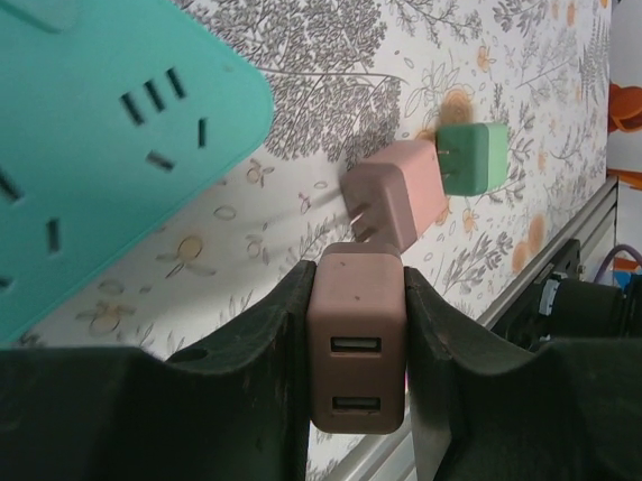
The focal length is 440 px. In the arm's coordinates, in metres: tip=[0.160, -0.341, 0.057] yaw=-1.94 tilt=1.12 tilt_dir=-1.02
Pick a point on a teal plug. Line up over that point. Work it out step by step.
Teal plug: at (473, 151)
Where the gripper would land: (273, 258)
Error right in the picture ≈ 0.118 m
Error up in the picture ≈ 0.048 m
Picture right, in the arm's axes = (cos(yaw), sin(yaw)) = (cos(-1.94), sin(-1.94)) = (-0.361, -0.933)
Picture up, in the arm's axes = (-sin(yaw), cos(yaw)) = (0.933, -0.361)
Move = error right × picture right + error up × picture up = 0.118 × (-0.361, -0.933) + 0.048 × (0.933, -0.361) = (0.002, -0.127) m
Goal = tip + move = (0.160, -0.341) + (0.002, -0.127) = (0.162, -0.468) m
Distance to move = √(0.002² + (-0.127)²) = 0.127 m
Lined up before the move (within 0.02 m)? 0.127 ≥ 0.02, so no
